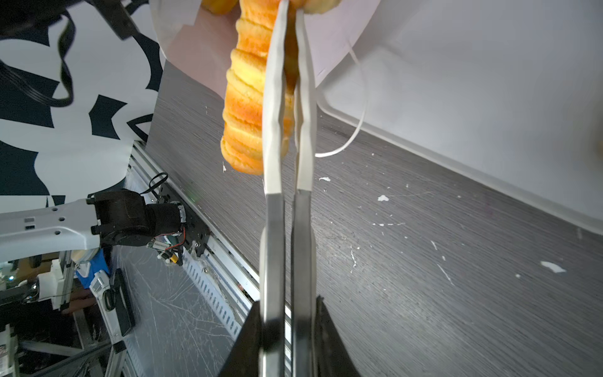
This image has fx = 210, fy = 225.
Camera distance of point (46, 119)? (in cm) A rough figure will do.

47 cm

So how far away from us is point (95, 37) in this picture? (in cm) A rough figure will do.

47 cm

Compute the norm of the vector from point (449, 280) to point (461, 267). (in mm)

16 mm

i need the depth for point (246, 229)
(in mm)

361 mm

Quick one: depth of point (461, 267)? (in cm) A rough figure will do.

20 cm

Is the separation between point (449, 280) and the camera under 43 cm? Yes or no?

yes

